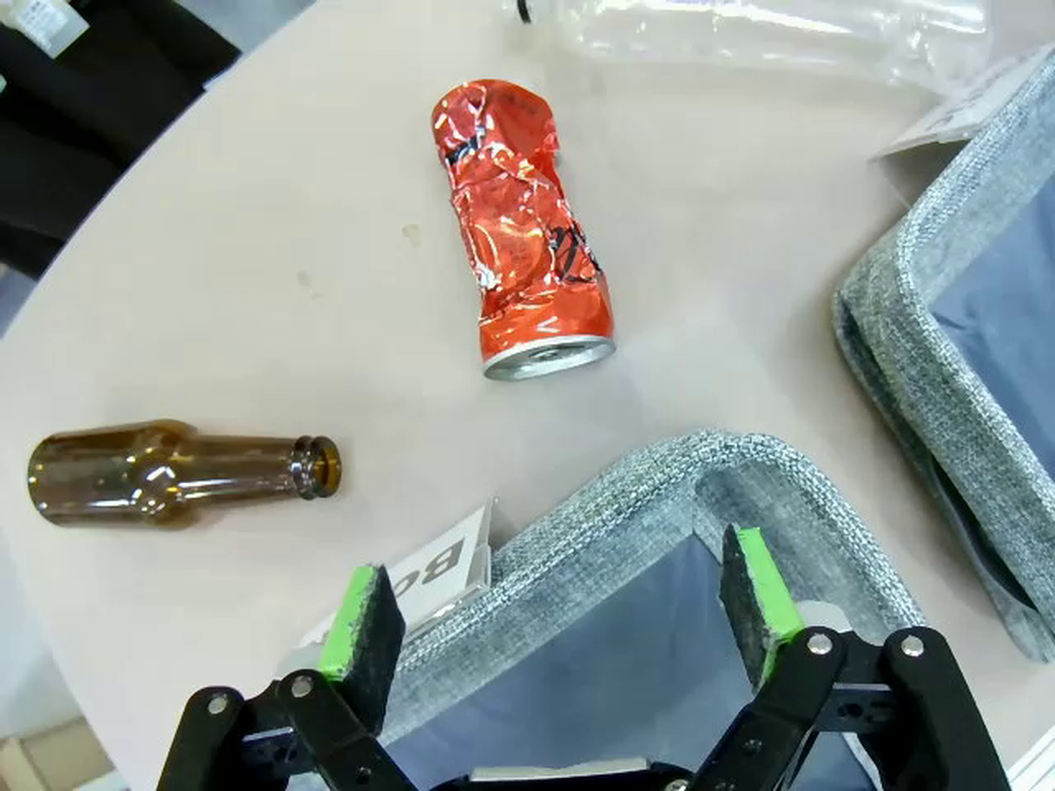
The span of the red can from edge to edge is 4.3 centimetres.
